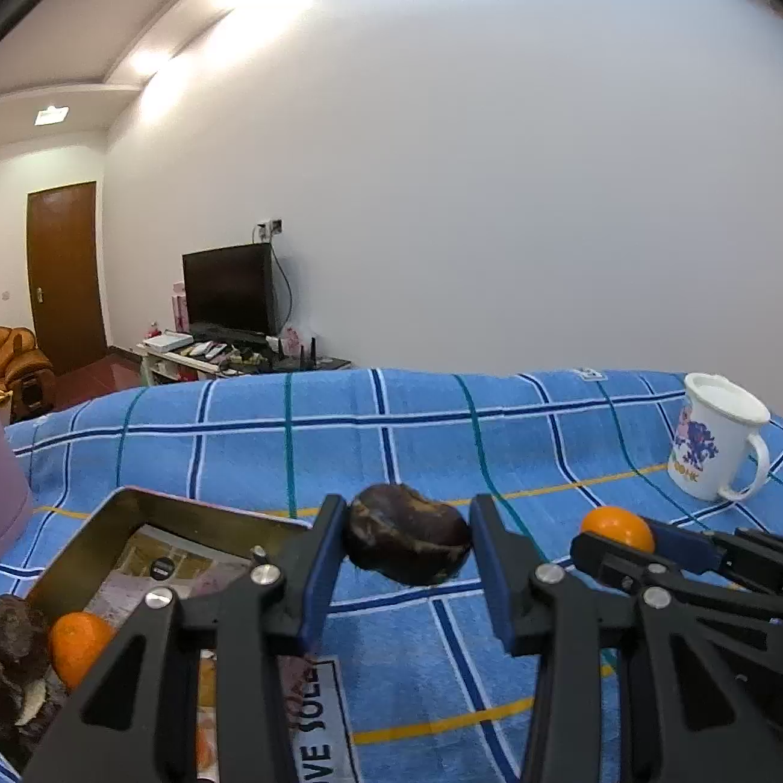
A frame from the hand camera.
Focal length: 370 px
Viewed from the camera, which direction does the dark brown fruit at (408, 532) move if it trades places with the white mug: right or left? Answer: right
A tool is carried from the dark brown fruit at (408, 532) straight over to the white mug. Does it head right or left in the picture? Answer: right
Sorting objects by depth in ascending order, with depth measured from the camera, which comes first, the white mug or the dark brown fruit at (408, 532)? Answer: the dark brown fruit
